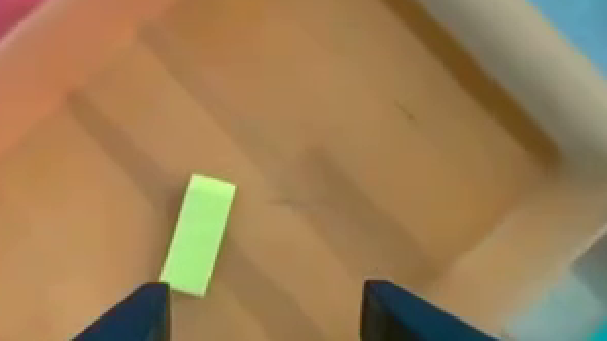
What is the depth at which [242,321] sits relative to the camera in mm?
279

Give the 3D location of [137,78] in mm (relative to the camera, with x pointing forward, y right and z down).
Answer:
(285, -73, -40)

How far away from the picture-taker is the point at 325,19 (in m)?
0.299

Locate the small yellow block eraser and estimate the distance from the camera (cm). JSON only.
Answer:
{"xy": [199, 235], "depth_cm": 27.2}

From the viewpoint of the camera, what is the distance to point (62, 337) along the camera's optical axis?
26.7 cm

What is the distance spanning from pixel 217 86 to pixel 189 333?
108 millimetres

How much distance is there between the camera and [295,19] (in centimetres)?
29.7

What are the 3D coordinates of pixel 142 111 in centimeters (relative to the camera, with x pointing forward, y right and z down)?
(28.3, -7.1, -2.6)

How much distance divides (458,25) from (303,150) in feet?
0.264

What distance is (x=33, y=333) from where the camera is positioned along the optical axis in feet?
0.871

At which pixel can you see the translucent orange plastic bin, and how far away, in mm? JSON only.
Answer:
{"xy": [503, 92], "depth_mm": 300}

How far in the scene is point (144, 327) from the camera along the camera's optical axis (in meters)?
0.082

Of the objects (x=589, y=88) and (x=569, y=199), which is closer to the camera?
(x=589, y=88)

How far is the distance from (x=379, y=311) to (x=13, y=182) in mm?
222

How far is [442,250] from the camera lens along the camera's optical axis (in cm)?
29.4

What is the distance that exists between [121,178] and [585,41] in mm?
1155

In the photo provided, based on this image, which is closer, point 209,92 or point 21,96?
point 21,96

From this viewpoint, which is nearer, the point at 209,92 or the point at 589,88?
the point at 589,88

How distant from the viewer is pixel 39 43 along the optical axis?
9.26 inches
